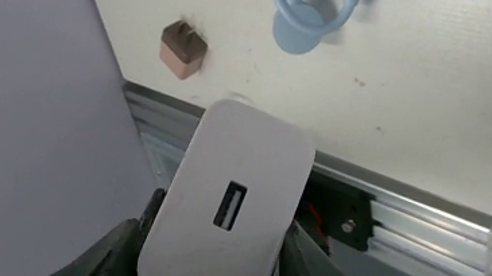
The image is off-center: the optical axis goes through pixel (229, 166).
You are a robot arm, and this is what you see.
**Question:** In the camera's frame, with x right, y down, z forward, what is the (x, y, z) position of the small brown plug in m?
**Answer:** (-0.044, -0.117, 0.519)

